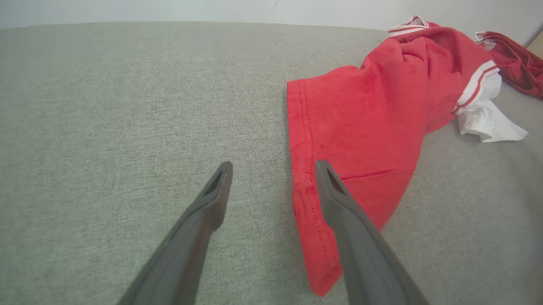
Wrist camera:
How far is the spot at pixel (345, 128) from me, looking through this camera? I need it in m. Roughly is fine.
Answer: 0.17 meters
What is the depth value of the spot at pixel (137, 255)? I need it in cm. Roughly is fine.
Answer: 12 centimeters
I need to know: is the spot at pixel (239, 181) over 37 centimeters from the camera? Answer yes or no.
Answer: No
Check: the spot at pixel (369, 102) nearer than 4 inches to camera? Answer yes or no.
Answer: No
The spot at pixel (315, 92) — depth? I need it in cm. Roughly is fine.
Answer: 19 centimeters
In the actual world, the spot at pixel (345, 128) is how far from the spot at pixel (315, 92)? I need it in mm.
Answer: 48 millimeters
